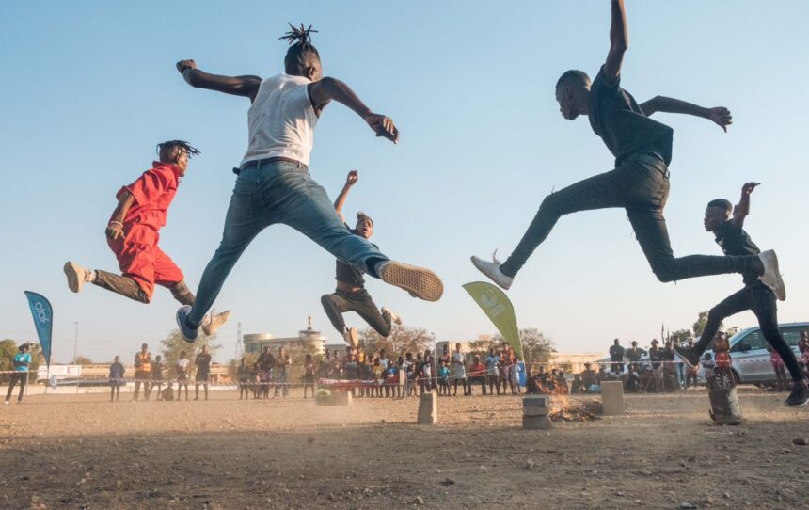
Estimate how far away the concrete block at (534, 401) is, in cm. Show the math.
Edge pixels: (522, 400), (549, 400)
True size ≈ 31.9 cm
Apparent size = 549 - 522 = 27 px
Focal length ≈ 610 px
Distance = focal length × true size / apparent size = 610 × 31.9 / 27 = 720.7 cm
